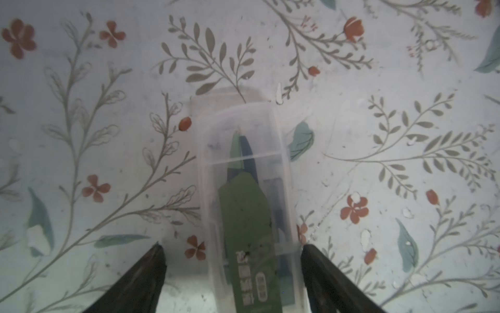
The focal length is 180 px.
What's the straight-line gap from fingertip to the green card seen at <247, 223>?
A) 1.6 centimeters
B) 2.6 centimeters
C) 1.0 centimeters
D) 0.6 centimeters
B)
